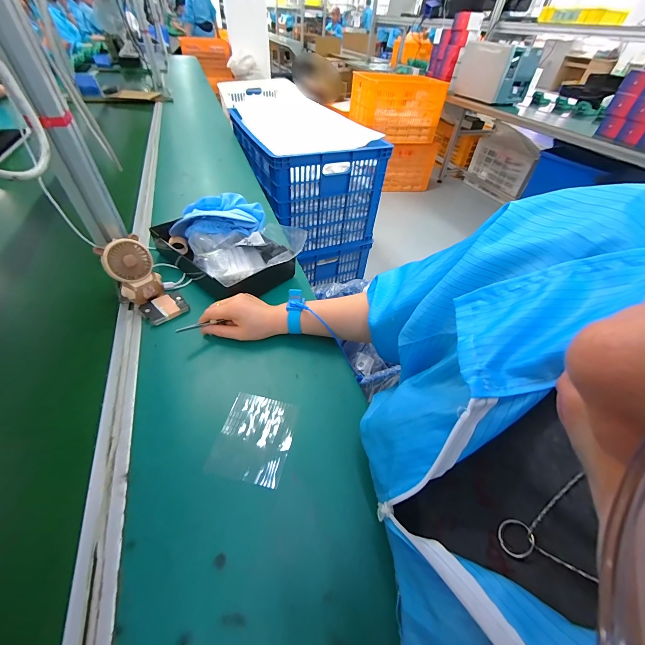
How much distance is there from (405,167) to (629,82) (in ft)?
4.519

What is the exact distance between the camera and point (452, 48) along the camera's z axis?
6.667 feet

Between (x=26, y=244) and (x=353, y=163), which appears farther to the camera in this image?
(x=353, y=163)

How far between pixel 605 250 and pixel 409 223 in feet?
6.407

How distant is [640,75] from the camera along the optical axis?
128.9cm

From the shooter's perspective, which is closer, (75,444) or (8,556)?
(8,556)

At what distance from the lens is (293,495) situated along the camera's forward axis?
32.0cm

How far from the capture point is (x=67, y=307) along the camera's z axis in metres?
0.714

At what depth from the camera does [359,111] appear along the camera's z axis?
2106mm

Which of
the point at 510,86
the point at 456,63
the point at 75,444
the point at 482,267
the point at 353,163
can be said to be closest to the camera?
the point at 482,267

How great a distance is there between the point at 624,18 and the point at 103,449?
2842 mm

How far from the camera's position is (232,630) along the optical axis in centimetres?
25.1

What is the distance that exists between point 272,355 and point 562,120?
8.051ft

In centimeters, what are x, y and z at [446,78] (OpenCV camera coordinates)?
(92.4, -181.4, 216.2)

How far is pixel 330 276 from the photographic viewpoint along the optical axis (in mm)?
1355

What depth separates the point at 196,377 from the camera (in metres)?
0.423

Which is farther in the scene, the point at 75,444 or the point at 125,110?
the point at 125,110

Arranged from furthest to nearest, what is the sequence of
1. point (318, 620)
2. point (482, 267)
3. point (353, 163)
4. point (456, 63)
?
point (456, 63) > point (353, 163) > point (318, 620) > point (482, 267)

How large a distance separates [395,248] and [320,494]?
173.7 centimetres

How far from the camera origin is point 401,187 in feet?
8.414

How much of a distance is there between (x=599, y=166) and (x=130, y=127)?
253.9cm

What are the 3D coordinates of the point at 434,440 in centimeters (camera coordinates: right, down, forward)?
(8.4, 8.9, 21.7)

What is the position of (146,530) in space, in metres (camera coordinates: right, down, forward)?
(-0.180, 0.212, 0.296)
